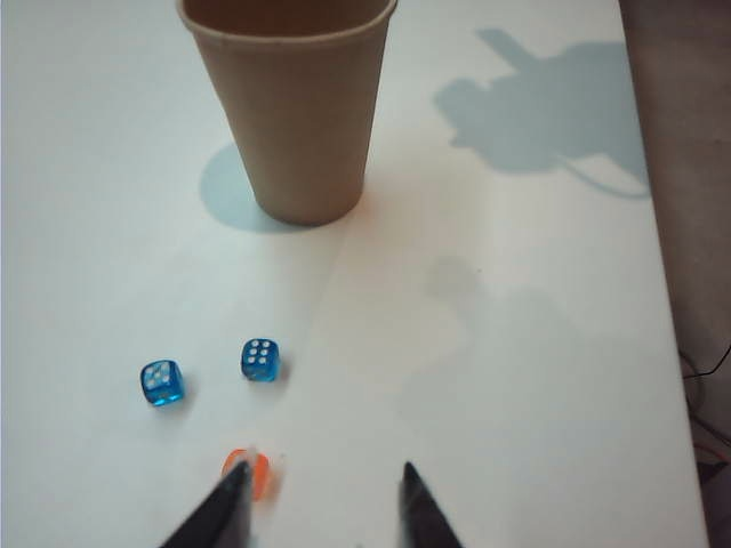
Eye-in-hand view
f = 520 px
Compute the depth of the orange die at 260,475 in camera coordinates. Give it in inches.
6.4
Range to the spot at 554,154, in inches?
11.0
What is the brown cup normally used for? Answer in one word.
Drinking
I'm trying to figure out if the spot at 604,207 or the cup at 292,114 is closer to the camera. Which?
cup at 292,114
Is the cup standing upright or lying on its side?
Standing upright
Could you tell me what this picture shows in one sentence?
A brown cup stands on a white table with two blue dice and a small orange object near the dark tips of a gripper.
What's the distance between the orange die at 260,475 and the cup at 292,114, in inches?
4.8
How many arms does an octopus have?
Eight arms
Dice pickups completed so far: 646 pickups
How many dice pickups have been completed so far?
646 pickups
